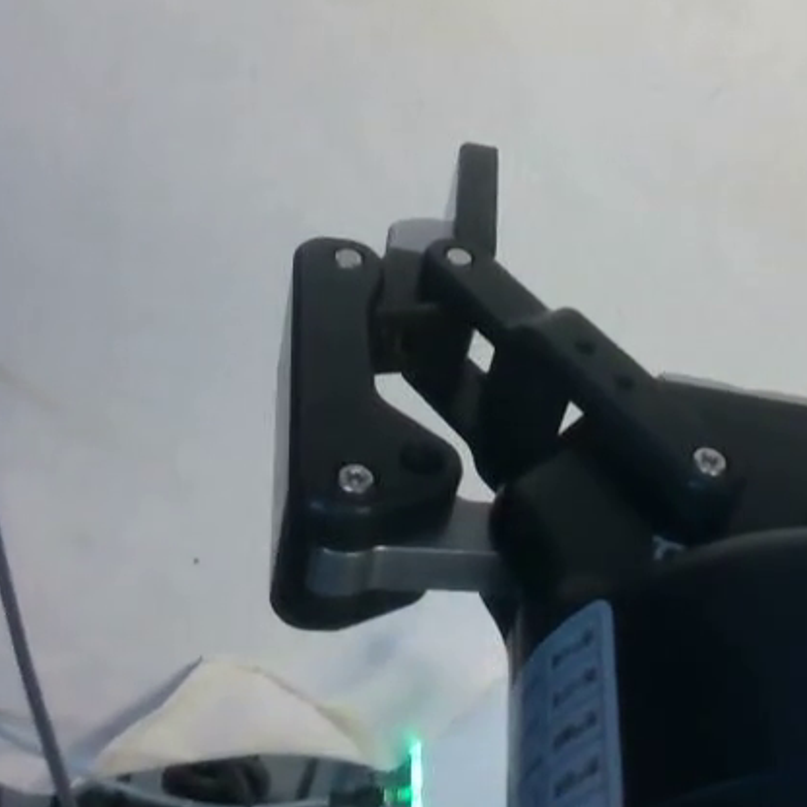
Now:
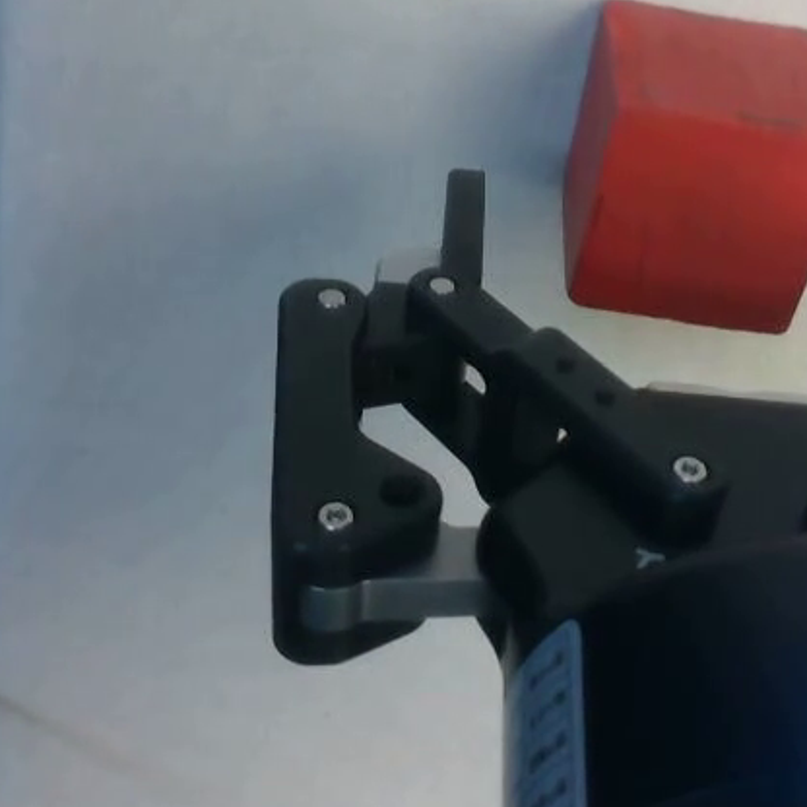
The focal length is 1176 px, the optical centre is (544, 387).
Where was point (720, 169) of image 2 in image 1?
out of view
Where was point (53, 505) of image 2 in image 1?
[9, 183]
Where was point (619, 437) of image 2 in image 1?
moved
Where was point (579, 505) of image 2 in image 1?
moved
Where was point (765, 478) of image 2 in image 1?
moved
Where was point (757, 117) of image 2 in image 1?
out of view
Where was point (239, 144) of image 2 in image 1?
out of view
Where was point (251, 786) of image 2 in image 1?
[179, 442]
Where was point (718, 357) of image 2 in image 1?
[460, 21]
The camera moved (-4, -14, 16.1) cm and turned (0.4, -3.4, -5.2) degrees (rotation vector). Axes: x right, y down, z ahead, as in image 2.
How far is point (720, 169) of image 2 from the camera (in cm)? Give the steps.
Match in image 1: out of view, so can't triangulate
Depth by eye ≈ 23.1 cm
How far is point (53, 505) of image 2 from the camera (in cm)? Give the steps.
Match in image 1: (9, 183)
Lens distortion: small
Corrected for the turn = (9, 183) rotated by (-0.4, 3.4, 5.2) degrees = (111, 153)
Disparity in y = 153 − 505 = -352 px
Pixels from centre = 153 − 387 = -234 px
Depth = (focal length × move down − pixels from centre × move ahead) / disparity = (1176 × (-14) − (-234) × 16.1) / (-352) = (-16464 − (-3767.4)) / (-352) = -12696.6 / (-352) = 36.1 cm
